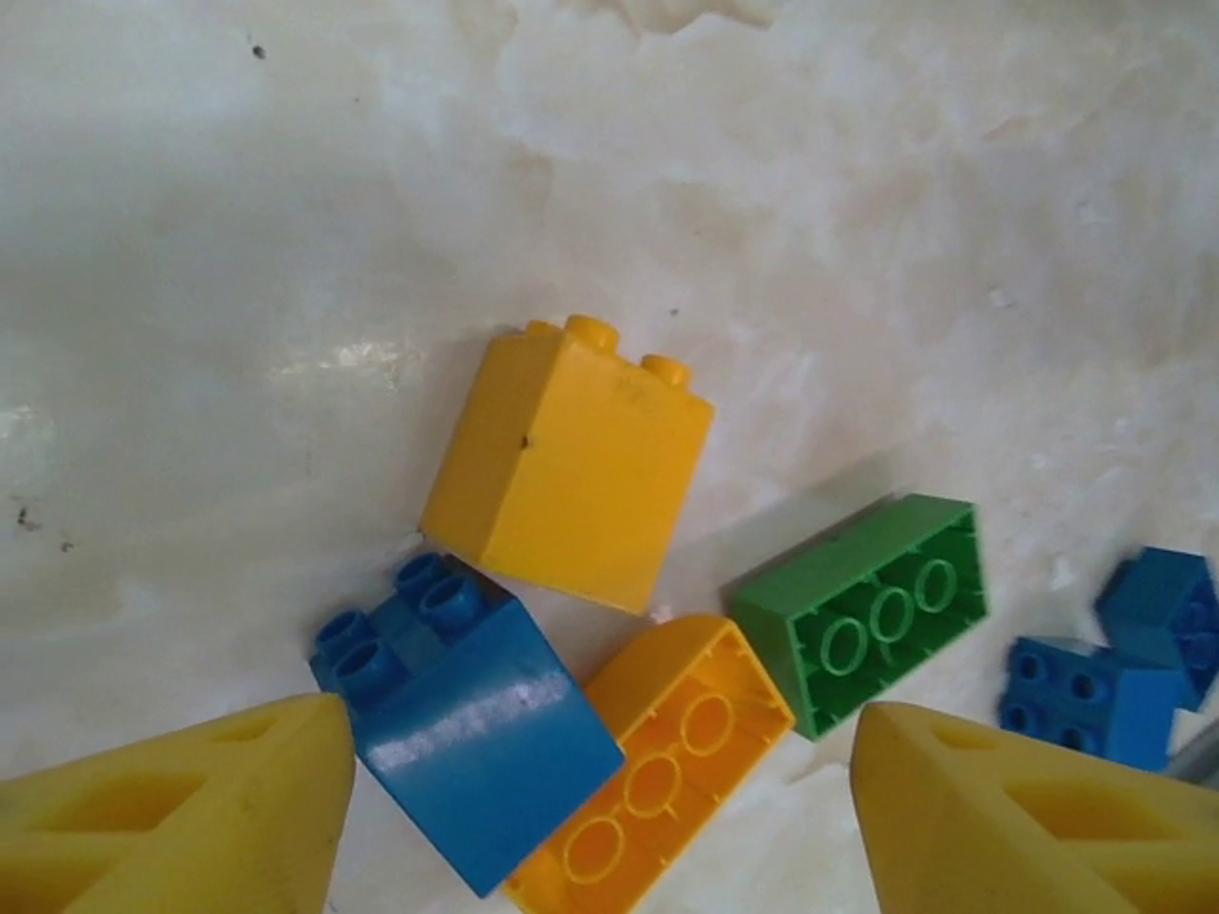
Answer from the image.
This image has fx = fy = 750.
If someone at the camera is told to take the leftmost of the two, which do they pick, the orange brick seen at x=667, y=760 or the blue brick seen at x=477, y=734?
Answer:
The blue brick
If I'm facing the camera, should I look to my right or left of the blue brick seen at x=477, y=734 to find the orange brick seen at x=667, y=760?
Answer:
Left
